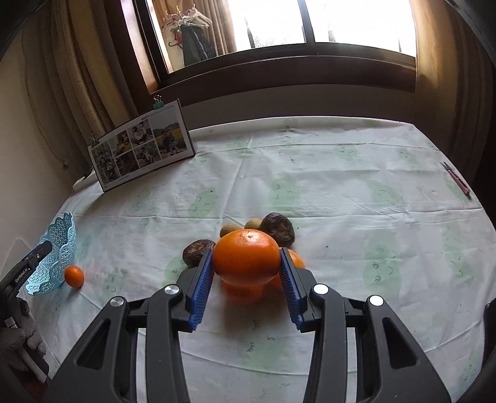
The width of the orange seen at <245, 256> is 3.9 centimetres.
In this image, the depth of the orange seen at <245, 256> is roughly 10.2 centimetres.
